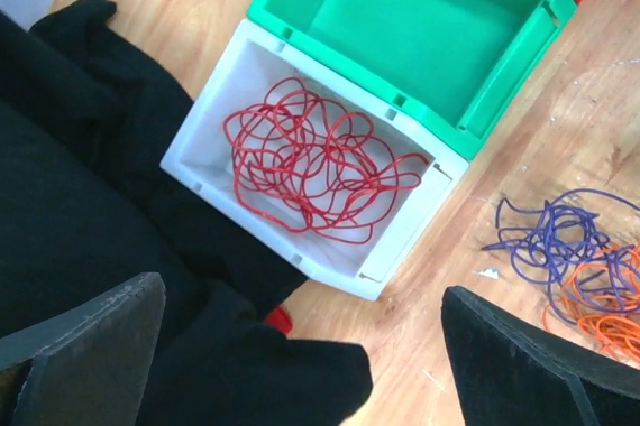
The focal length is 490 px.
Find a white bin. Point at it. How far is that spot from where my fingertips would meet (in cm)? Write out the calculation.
Where the fingertips would meet: pixel (300, 288), depth ≈ 14.9 cm
White bin: pixel (352, 267), depth ≈ 36.3 cm
Ahead = object depth − fingertip depth = 36.3 − 14.9 = 21.4 cm
Right of the fingertips ≈ 3.7 cm
Down from the fingertips ≈ 1.1 cm
Total distance = √(ahead² + right² + down²) = √(21.4² + 3.7² + 1.1²) = 21.7 cm
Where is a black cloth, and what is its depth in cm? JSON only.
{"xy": [5, 205], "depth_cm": 22.2}
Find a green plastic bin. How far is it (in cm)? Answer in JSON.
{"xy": [435, 26], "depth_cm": 36.8}
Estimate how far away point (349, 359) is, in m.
0.267
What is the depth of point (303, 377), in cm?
24.4
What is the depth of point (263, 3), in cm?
32.4
